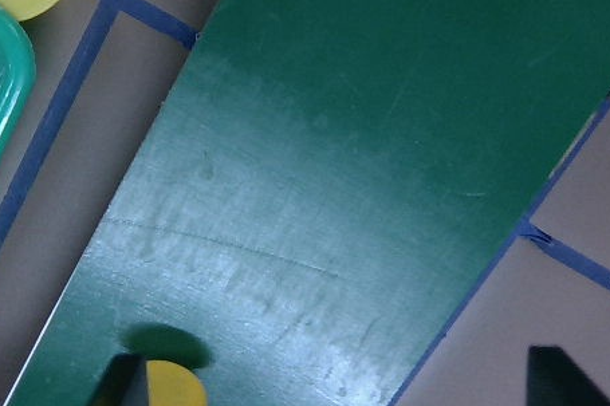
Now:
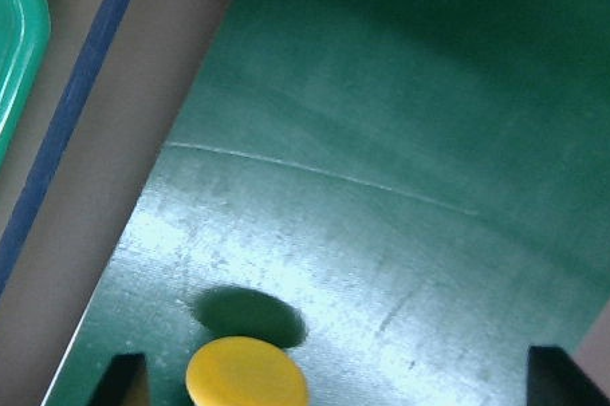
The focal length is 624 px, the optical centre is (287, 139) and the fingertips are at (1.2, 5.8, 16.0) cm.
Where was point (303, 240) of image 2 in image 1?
[208, 291]
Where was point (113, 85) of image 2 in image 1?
[84, 113]
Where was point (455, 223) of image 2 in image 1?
[323, 278]
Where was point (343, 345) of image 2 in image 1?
[238, 365]
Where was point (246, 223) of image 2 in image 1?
[164, 278]
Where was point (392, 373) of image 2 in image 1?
[273, 387]
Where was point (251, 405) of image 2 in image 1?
out of view
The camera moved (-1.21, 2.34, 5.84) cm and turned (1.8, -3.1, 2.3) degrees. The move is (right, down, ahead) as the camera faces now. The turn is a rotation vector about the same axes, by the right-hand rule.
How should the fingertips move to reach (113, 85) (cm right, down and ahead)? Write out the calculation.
Same point in image 1: (84, 113)
Lens distortion: small
Without the rotation = (84, 113) rotated by (-1.8, 3.1, -2.3) degrees = (120, 140)
Shift in y = 140 - 85 = 55 px
Pixels from centre = 140 - 139 = 1 px
Depth = (focal length × move down - pixels from centre × move ahead) / shift = (624 × 2.34 - 1 × 5.84) / 55 = (1460.16 - 5.84) / 55 = 1454.32 / 55 = 26.4 cm
Right of the camera = (x - centre x) × depth / focal length = (113 - 287) × 26.4 / 624 = -7.4 cm
Down from the camera = (y - centre y) × depth / focal length = (85 - 139) × 26.4 / 624 = -2.3 cm
From the fingertips = (right, down, depth) - fingertips = (-7.4, -2.3, 26.4) - (1.2, 5.8, 16.0) = (-8.6, -8.1, 10.4) cm
If I closed now, would that point be between the fingertips? no
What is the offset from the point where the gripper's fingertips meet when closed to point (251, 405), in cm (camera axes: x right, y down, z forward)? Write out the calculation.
Same point in image 1: out of view, so can't triangulate
Depth by eye ≈ 18.9 cm
Right of the camera = (x - centre x) × depth / focal length = (251 - 287) × 18.9 / 624 = -1.1 cm
Down from the camera = (y - centre y) × depth / focal length = (405 - 139) × 18.9 / 624 = 8.1 cm
From the fingertips = (right, down, depth) - fingertips = (-1.1, 8.1, 18.9) - (1.2, 5.8, 16.0) = (-2.3, 2.3, 2.9) cm
If I closed now, would that point be between the fingertips? no
